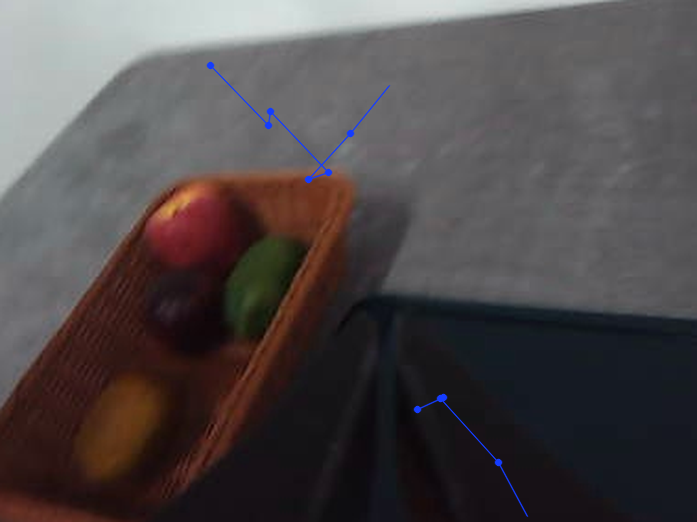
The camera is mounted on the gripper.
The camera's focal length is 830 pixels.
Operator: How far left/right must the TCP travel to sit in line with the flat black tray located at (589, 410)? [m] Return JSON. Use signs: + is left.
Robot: {"left_m": -0.116}
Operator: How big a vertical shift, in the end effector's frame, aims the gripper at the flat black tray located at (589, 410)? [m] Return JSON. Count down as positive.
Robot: {"down_m": 0.239}
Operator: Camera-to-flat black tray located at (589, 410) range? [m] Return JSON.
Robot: {"result_m": 0.470}
